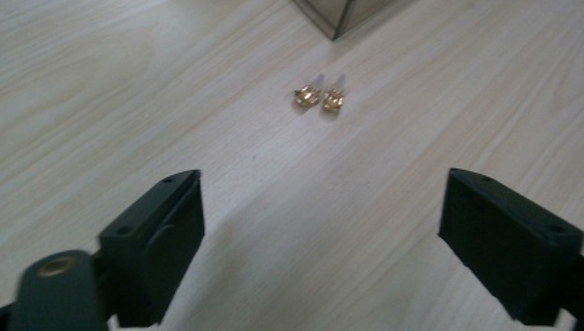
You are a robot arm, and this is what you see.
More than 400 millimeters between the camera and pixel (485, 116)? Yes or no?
no
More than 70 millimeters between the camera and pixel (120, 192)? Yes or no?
yes
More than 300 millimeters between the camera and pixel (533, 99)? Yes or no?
no
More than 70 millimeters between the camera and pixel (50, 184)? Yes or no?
yes
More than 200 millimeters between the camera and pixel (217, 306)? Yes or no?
no
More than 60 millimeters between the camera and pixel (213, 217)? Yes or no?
yes
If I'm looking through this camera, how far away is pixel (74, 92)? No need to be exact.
roughly 142 millimeters
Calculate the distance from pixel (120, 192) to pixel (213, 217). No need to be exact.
roughly 41 millimeters
